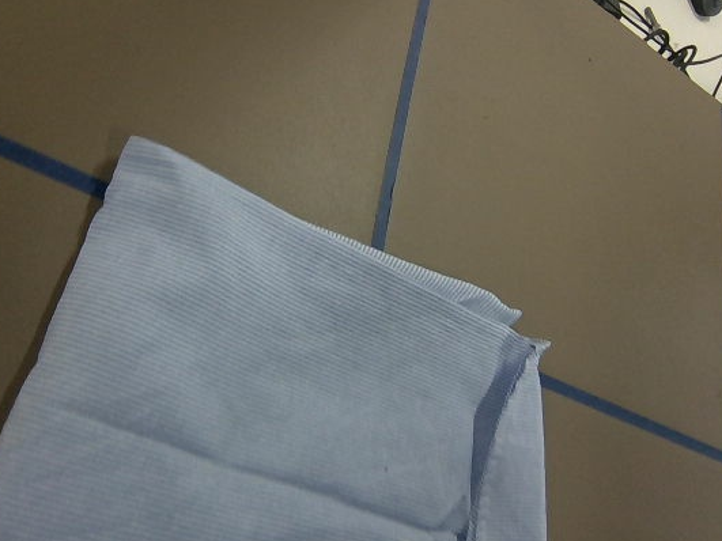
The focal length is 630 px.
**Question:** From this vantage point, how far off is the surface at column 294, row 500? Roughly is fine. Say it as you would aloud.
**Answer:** Thirty-two centimetres

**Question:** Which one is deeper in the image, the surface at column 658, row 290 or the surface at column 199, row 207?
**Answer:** The surface at column 658, row 290

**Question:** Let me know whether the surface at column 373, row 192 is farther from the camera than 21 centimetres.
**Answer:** Yes

